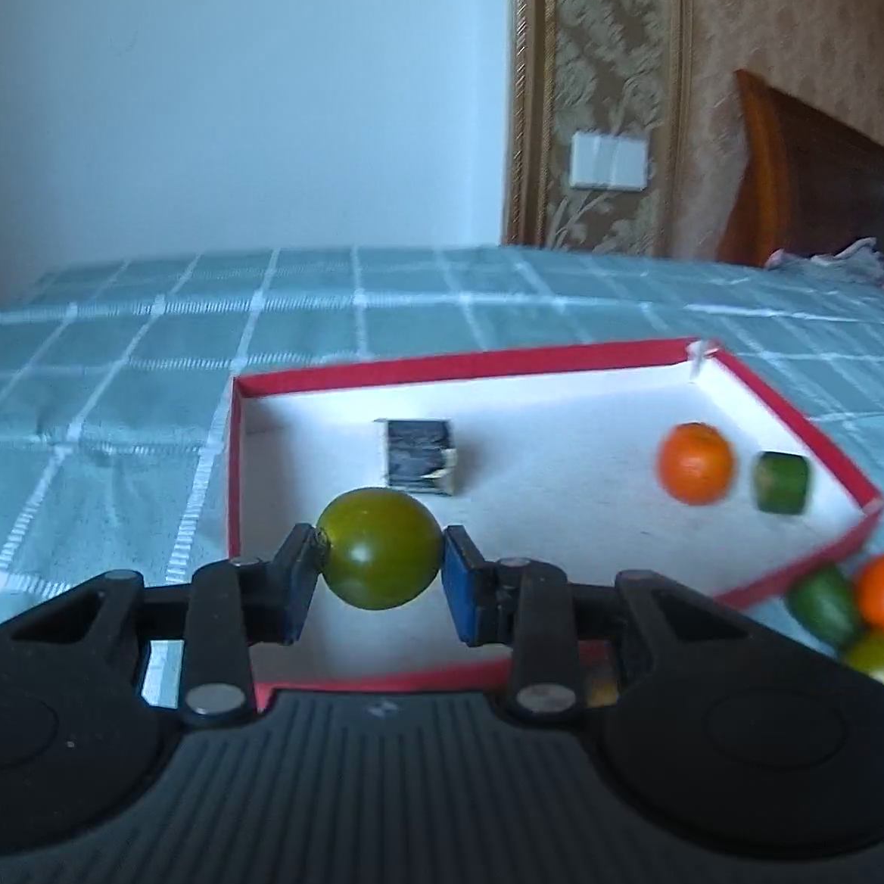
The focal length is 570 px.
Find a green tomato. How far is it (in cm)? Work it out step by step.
Position in the image: (383, 540)
Edges: (374, 488), (388, 608)
Size in the image = √((388 − 374)² + (608 − 488)²) = 121 px
True size ≈ 3.0 cm
Distance = focal length × true size ÷ size in the image = 570 × 3.0 ÷ 121 = 14.1 cm
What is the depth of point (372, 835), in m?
0.040
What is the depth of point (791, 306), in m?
0.530
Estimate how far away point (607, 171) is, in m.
0.837
